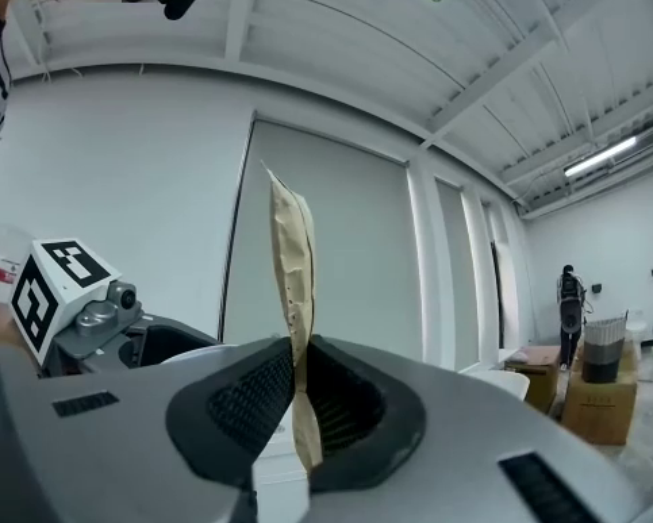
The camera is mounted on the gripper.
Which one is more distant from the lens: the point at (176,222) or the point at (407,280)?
the point at (407,280)

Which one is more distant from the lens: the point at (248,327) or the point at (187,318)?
the point at (248,327)

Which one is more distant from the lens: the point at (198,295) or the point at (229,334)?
the point at (229,334)

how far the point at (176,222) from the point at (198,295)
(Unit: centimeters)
roughly 38.7 cm

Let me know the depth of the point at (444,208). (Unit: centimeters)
roughly 214.0 cm

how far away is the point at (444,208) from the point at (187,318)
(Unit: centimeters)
roughly 253.8 cm

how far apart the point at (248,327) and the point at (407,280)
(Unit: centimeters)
roughly 128.9 cm

